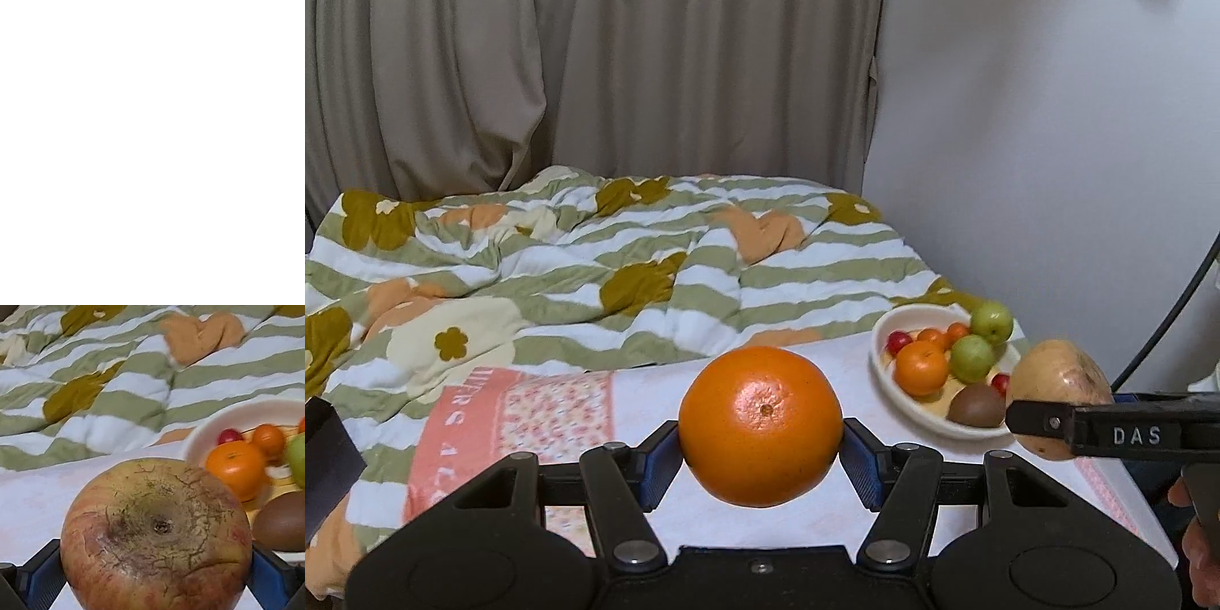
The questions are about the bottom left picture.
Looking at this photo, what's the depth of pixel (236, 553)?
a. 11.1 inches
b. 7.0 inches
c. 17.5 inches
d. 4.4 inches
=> d.
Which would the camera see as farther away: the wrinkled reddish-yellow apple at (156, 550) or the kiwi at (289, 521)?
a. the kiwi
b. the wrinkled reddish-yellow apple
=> a.
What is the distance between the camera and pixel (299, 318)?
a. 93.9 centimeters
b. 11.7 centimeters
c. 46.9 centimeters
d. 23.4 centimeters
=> a.
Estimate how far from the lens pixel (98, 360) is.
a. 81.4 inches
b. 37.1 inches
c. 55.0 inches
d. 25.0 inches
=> b.
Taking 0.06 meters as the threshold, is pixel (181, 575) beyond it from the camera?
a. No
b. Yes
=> b.
